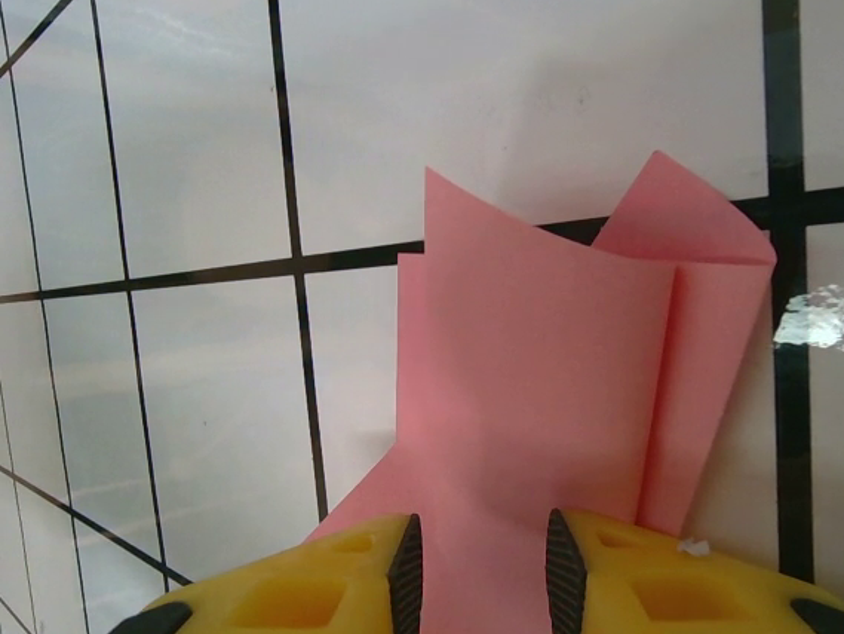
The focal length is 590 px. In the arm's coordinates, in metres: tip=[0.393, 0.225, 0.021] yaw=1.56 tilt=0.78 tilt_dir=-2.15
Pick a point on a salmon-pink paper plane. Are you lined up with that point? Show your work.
Salmon-pink paper plane: pixel (551, 364)
Where the gripper would land if it went straight down: (510, 528)
Error right in the picture ≈ 0.010 m
Error up in the picture ≈ 0.028 m
Picture right, in the arm's axes = (cos(yaw), sin(yaw)) = (cos(1.56), sin(1.56)) = (0.011, 1.000)
Picture up, in the arm's axes = (-sin(yaw), cos(yaw)) = (-1.000, 0.011)
Move = error right * picture right + error up * picture up = 0.010 * (0.011, 1.000) + 0.028 * (-1.000, 0.011) = (-0.028, 0.010) m
Goal = tip + move = (0.393, 0.225) + (-0.028, 0.010) = (0.365, 0.235) m
Distance to move = sqrt((-0.028)^2 + 0.010^2) = 0.030 m
Lined up (within 0.02 m)? 0.030 >= 0.02, so no
